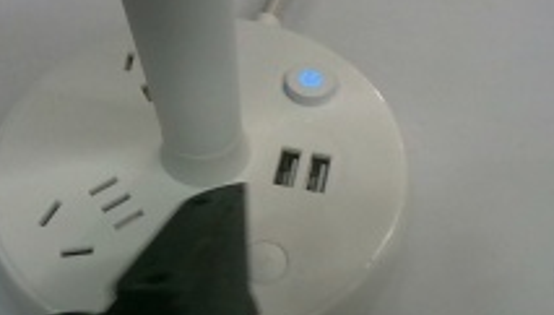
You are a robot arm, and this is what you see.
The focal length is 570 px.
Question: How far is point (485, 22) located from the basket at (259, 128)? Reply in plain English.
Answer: I can't tell, because I don't see any basket.

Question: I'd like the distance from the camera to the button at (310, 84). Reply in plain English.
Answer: About 6.9 inches.

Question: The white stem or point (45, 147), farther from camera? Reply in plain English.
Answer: Point (45, 147), by depth.

